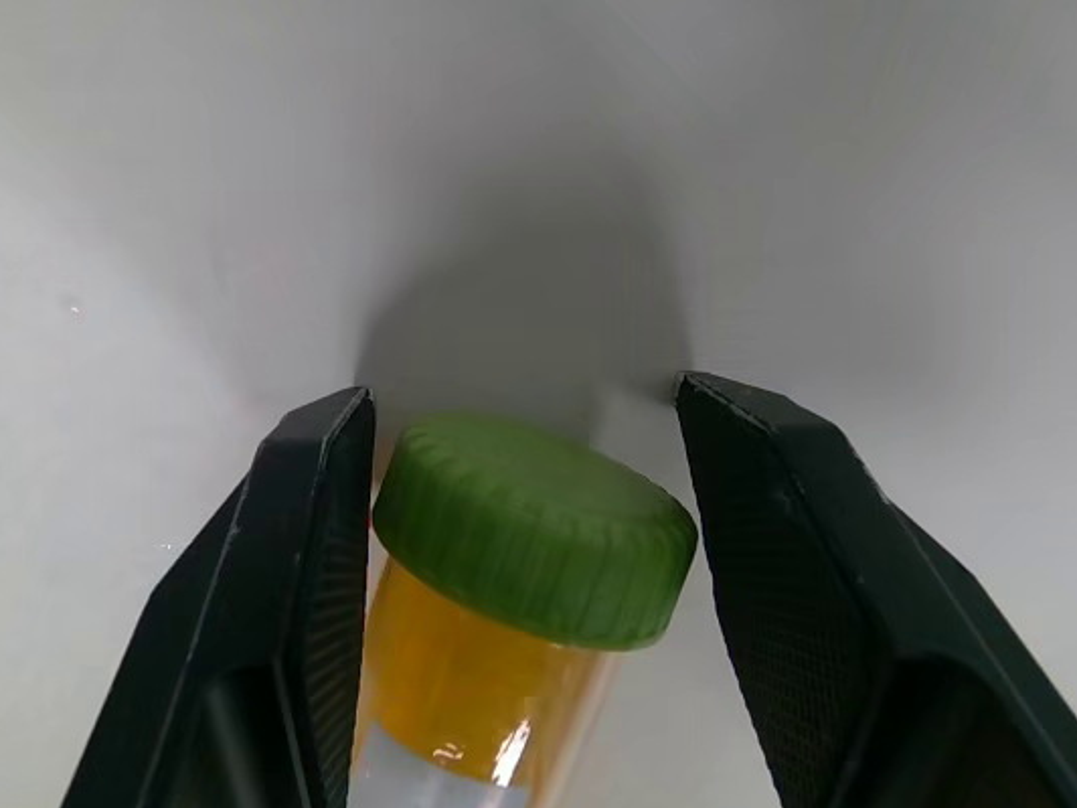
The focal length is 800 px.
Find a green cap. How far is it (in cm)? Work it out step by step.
Pixel: (515, 521)
Endpoints: (385, 474), (681, 585)
Size in the image = √((681 - 385)² + (585 - 474)²) = 316 px
Real size ≈ 3.4 cm
Depth = focal length · real size / size in the image = 800 · 3.4 / 316 = 8.6 cm
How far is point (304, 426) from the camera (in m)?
0.08
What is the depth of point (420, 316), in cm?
10.1
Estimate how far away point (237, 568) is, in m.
0.07
